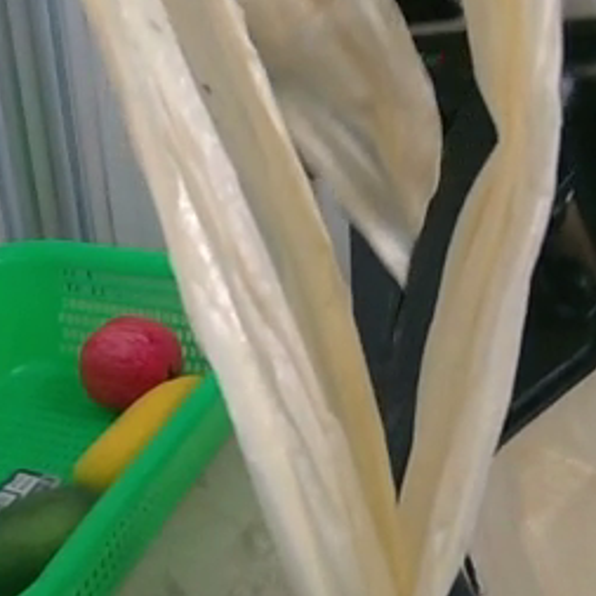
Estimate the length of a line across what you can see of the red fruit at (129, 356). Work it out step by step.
Physical span ≈ 6.9 cm
Endpoints: (85, 385), (170, 330)
Span in the image = √((170 − 85)² + (385 − 330)²) = 101 px
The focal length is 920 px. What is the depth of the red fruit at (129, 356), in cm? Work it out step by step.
Distance from the camera = focal length × physical span ÷ span in the image = 920 × 6.9 ÷ 101 = 62.9 cm
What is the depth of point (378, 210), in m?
0.160
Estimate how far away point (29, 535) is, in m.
0.468
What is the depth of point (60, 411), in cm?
66.4
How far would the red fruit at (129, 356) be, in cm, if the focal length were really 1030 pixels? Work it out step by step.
Distance from the camera = focal length × physical span ÷ span in the image = 1030 × 6.9 ÷ 101 = 70.4 cm
